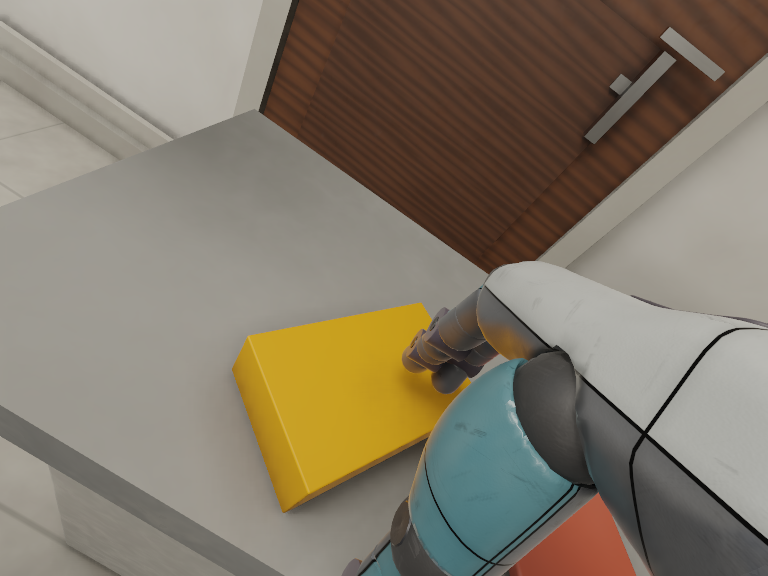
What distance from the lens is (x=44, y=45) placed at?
4.442 feet

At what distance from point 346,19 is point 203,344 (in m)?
0.970

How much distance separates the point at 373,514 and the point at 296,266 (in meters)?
0.214

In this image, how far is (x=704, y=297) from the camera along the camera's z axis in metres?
1.133

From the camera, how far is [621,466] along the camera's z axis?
69 millimetres

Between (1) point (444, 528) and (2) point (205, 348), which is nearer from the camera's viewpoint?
(1) point (444, 528)

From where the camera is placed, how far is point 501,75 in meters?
0.919

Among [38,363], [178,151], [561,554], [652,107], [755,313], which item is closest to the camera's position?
[38,363]

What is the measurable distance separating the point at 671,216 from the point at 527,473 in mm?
1222

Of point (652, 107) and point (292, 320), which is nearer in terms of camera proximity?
point (292, 320)

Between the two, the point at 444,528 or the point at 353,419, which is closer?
the point at 444,528

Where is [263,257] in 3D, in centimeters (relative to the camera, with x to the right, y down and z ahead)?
(-10.8, -2.7, 35.3)

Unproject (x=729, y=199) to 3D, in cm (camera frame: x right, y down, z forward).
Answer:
(85.9, -22.0, 97.7)

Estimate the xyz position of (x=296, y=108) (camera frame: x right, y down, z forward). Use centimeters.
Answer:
(-25.2, -51.6, 112.9)

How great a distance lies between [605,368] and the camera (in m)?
0.080

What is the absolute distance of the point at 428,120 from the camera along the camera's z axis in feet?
3.373

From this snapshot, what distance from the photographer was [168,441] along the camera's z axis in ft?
0.755

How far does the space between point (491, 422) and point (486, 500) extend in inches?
0.71

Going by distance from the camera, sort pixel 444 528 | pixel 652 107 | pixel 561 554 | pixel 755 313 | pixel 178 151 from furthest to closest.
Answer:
pixel 755 313, pixel 652 107, pixel 178 151, pixel 561 554, pixel 444 528

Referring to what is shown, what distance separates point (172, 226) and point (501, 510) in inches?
12.87

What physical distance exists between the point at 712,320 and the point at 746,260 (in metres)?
1.328

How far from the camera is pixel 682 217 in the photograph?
103.3cm

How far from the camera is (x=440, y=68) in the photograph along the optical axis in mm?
951
